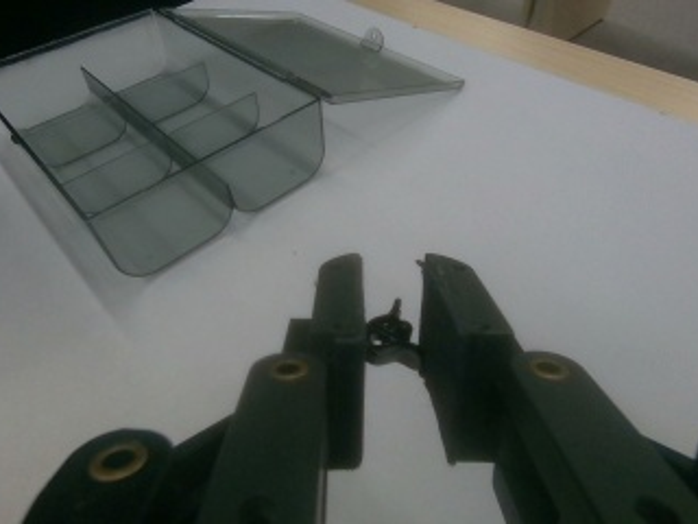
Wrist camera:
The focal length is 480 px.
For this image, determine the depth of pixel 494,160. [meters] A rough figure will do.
roughly 0.27m
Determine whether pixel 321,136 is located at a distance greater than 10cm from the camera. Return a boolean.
true
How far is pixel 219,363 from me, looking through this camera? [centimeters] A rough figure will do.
roughly 19cm
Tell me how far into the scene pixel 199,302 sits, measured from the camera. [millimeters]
roughly 215mm
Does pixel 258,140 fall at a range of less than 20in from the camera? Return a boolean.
true
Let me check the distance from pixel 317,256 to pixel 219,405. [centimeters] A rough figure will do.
roughly 8cm
